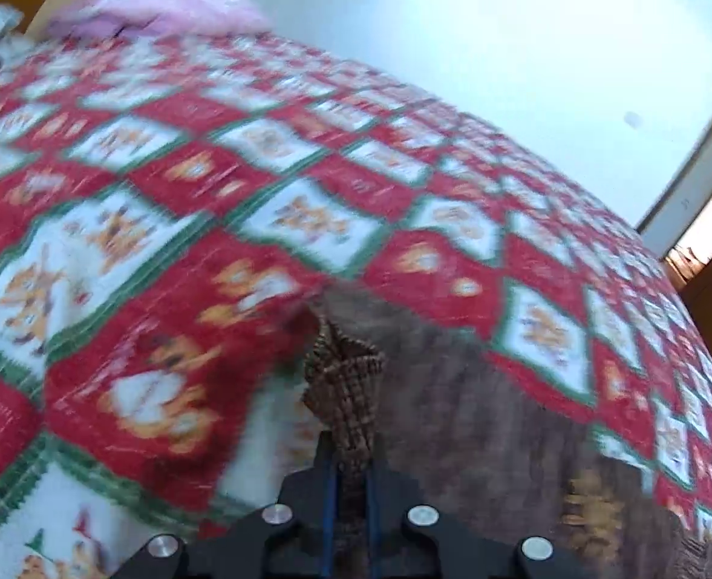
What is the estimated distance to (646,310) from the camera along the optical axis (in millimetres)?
381

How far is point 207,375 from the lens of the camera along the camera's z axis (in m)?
0.123

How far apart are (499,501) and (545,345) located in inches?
4.40

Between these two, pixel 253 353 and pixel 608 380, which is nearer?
pixel 253 353

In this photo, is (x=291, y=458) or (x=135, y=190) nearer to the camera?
(x=291, y=458)

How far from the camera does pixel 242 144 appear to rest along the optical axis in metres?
0.259

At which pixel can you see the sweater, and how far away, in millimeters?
[344,379], 104 millimeters

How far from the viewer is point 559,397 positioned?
7.05 inches

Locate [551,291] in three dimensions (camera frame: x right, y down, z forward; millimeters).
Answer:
(153, -3, 264)

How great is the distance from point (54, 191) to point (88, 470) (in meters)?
0.164

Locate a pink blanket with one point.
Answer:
[163, 4]

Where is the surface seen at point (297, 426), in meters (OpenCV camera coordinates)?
(-0.020, 0.047, 0.122)

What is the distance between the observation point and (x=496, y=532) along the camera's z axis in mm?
115

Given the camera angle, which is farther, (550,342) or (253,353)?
(550,342)

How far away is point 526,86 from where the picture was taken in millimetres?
1575

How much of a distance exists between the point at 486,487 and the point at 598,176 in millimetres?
2127

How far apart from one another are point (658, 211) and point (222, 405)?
238.1 centimetres

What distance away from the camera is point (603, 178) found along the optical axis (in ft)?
5.431

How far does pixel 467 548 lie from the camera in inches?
2.27
